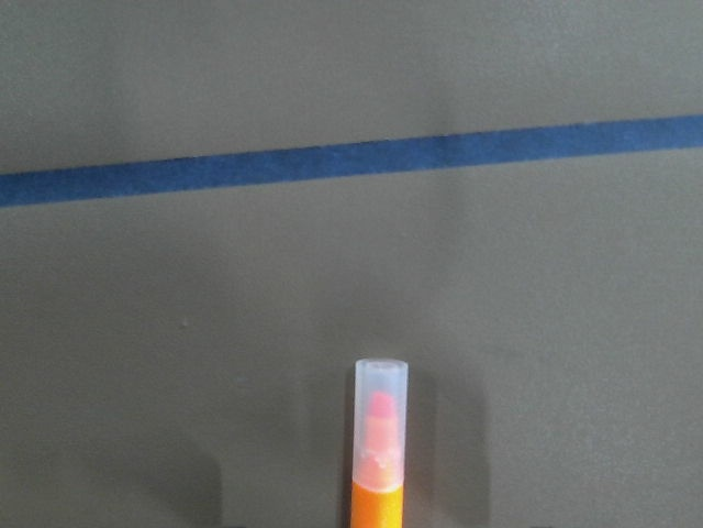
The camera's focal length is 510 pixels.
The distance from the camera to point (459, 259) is 15.7 centimeters.
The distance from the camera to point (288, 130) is 15.5 centimeters.
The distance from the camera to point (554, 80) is 15.6 centimeters.
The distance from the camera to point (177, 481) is 15.8 centimeters.
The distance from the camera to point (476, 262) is 15.7 centimeters.
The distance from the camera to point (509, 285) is 15.8 centimeters.
